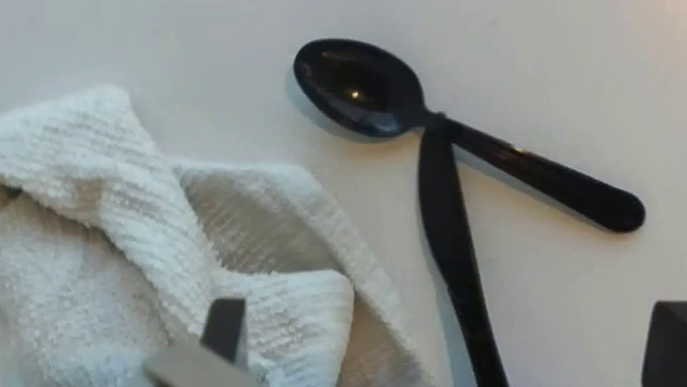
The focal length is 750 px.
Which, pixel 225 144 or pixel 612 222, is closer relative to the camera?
pixel 612 222

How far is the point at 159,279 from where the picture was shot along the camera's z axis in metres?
0.278

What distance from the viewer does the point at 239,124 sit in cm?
34.0

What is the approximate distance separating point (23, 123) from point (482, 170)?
19.8cm

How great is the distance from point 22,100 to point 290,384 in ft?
0.630

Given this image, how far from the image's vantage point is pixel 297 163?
0.336 meters

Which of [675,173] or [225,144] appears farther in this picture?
[225,144]

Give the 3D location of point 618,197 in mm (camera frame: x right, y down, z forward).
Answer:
(110, 2, 307)

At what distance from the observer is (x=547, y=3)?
0.314 meters

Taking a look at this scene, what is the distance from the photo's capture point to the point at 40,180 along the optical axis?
0.307m

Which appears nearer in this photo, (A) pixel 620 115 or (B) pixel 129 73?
(A) pixel 620 115

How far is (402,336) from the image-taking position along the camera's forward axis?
32.2 cm

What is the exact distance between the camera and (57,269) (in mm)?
309

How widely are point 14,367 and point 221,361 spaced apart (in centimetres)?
24.2

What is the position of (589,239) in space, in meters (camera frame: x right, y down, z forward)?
(0.102, 0.019, 0.315)

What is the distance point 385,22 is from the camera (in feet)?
1.071

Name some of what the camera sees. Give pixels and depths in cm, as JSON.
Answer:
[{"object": "black spoon", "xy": [361, 90], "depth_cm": 32.6}, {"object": "crumpled white cloth", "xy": [82, 247], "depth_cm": 31.5}, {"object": "black knife", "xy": [469, 309], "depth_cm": 32.0}]

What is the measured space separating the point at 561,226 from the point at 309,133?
0.115 meters
